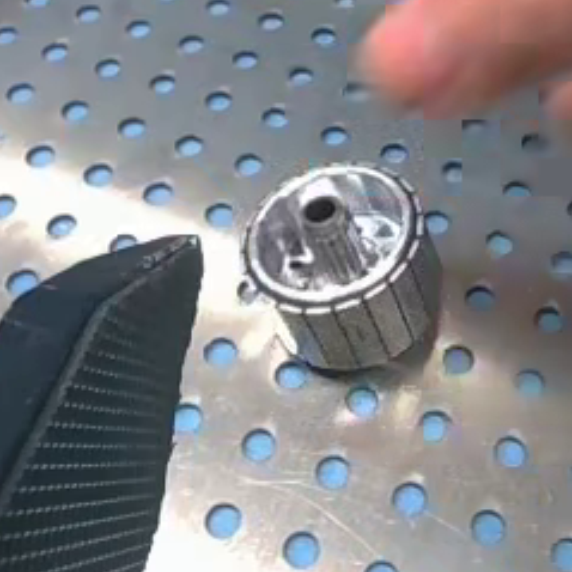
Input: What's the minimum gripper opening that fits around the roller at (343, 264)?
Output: 3 centimetres
